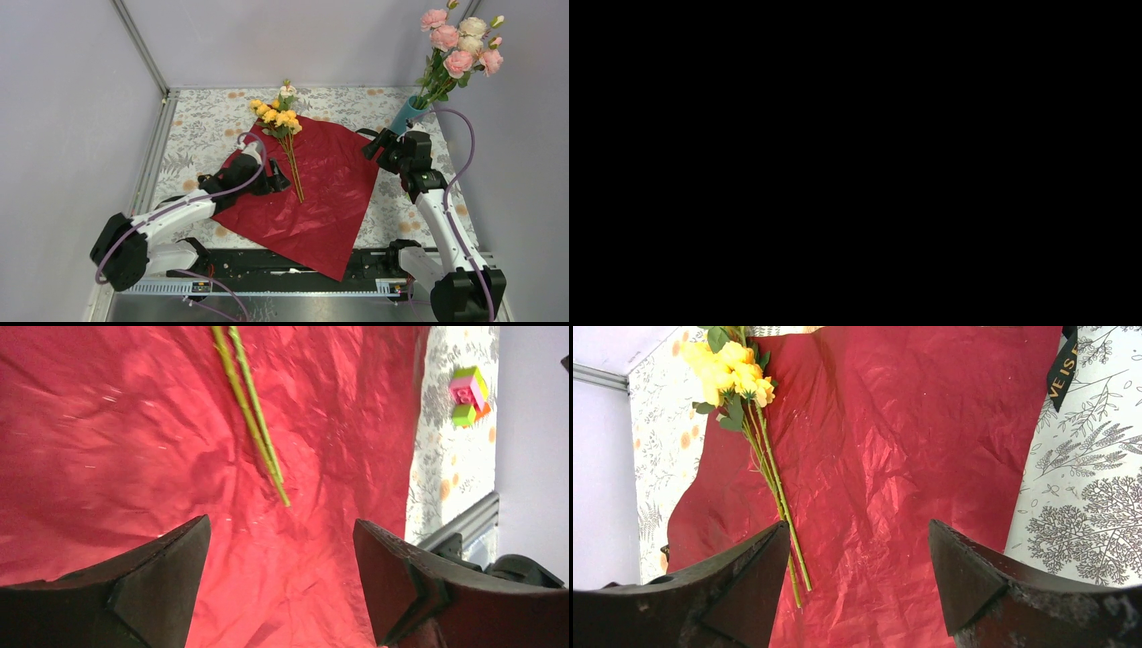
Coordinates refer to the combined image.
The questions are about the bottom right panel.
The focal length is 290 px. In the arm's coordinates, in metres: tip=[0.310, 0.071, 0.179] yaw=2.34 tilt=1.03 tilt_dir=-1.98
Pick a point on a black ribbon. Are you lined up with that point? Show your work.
Black ribbon: at (1065, 366)
Where the gripper would land if it went straight down: (950, 513)
Offset right in the picture ≈ 0.098 m
Offset up in the picture ≈ 0.124 m
Picture right, in the arm's axes = (cos(yaw), sin(yaw)) = (cos(2.34), sin(2.34)) = (-0.696, 0.718)
Picture up, in the arm's axes = (-sin(yaw), cos(yaw)) = (-0.718, -0.696)
Move = offset right · picture right + offset up · picture up = 0.098 · (-0.696, 0.718) + 0.124 · (-0.718, -0.696) = (-0.157, -0.016) m
Goal = tip + move = (0.310, 0.071) + (-0.157, -0.016) = (0.153, 0.055) m
Distance to move = √((-0.157)² + (-0.016)²) = 0.158 m
Lined up (within 0.02 m)? 0.158 ≥ 0.02, so no
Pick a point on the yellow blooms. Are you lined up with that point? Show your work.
Yellow blooms: at (731, 366)
Where the gripper would land if it went straight down: (950, 513)
Offset right in the picture ≈ -0.285 m
Offset up in the picture ≈ 0.203 m
Picture right, in the arm's axes = (cos(yaw), sin(yaw)) = (cos(2.34), sin(2.34)) = (-0.696, 0.718)
Picture up, in the arm's axes = (-sin(yaw), cos(yaw)) = (-0.718, -0.696)
Move = offset right · picture right + offset up · picture up = -0.285 · (-0.696, 0.718) + 0.203 · (-0.718, -0.696) = (0.053, -0.346) m
Goal = tip + move = (0.310, 0.071) + (0.053, -0.346) = (0.363, -0.275) m
Distance to move = √(0.053² + (-0.346)²) = 0.350 m
Lined up (within 0.02 m)? 0.350 ≥ 0.02, so no
